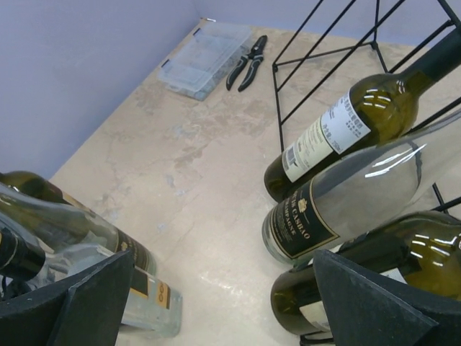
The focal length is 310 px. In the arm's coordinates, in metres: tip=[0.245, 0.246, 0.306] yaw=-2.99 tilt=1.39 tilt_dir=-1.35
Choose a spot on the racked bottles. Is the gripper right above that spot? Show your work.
Racked bottles: at (364, 191)
Spot straight below the gripper: (305, 345)
Error right in the image ≈ 0.090 m
Error up in the image ≈ 0.101 m
Image right, in the arm's axes = (cos(yaw), sin(yaw)) = (cos(-2.99), sin(-2.99)) = (-0.989, -0.151)
Image up, in the arm's axes = (-sin(yaw), cos(yaw)) = (0.151, -0.989)
Move = error right × image right + error up × image up = 0.090 × (-0.989, -0.151) + 0.101 × (0.151, -0.989) = (-0.074, -0.113) m
Goal = tip + move = (0.245, 0.246) + (-0.074, -0.113) = (0.171, 0.133) m
Distance to move = √((-0.074)² + (-0.113)²) = 0.135 m
Lined up (within 0.02 m)? 0.135 ≥ 0.02, so no
